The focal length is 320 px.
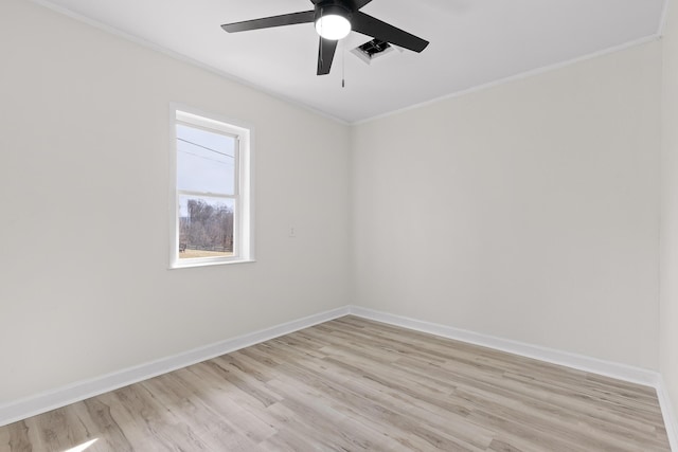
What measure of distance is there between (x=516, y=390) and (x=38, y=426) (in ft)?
10.8

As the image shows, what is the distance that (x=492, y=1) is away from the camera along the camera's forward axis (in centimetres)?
212

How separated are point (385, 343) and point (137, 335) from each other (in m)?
2.36

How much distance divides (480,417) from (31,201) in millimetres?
3334

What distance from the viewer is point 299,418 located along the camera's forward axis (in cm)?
209

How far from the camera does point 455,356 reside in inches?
122

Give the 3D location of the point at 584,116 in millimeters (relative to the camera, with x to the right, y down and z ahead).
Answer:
(2158, -960, 2773)

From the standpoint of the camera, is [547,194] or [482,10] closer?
[482,10]

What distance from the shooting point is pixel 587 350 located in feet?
9.05

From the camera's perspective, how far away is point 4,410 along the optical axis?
6.57ft

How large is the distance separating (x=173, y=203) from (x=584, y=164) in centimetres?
365

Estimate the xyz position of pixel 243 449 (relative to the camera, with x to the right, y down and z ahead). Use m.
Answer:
(-0.55, 1.28, 1.80)

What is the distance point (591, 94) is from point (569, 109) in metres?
0.18

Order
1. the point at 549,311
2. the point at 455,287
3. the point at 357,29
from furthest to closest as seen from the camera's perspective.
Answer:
the point at 455,287 > the point at 549,311 > the point at 357,29

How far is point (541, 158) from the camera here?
2.99 m

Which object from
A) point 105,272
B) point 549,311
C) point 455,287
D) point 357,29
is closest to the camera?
point 357,29

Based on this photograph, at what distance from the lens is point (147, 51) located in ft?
8.70

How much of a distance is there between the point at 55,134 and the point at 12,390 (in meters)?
1.72

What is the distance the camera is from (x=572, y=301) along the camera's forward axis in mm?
2840

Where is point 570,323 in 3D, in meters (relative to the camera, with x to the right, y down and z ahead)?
(2.09, 0.88, 2.85)

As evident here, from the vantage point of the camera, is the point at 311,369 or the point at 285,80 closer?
the point at 311,369

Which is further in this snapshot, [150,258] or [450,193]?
[450,193]

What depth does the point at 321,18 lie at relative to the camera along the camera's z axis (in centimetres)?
179
